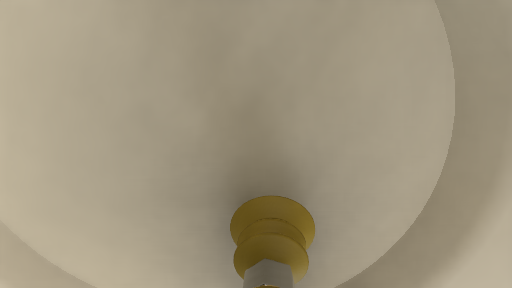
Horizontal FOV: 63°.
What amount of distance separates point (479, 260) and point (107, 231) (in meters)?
0.10

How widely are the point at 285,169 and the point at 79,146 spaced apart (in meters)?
0.06

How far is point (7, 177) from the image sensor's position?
118 millimetres

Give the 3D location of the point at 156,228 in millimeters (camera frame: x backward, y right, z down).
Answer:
(-124, -30, 25)

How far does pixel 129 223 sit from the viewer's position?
0.12m

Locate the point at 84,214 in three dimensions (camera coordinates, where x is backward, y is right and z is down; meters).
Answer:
(-0.123, -0.051, 0.021)

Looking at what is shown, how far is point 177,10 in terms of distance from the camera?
0.09 metres

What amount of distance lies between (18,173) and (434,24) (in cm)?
11.4

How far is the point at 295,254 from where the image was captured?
4.20 inches

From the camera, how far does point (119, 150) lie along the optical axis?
11.2 cm

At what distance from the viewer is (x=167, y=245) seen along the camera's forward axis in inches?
5.02

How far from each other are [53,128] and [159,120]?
0.03 metres

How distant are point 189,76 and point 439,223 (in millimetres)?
77

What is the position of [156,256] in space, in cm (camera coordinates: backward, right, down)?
(-13.0, -3.1, 3.5)

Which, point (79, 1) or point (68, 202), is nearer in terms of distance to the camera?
point (79, 1)

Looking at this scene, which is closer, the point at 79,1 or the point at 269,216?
the point at 79,1

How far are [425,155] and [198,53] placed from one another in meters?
0.06

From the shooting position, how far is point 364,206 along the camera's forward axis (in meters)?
0.12

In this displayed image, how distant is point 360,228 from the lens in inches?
4.72

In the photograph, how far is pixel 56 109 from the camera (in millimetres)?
107
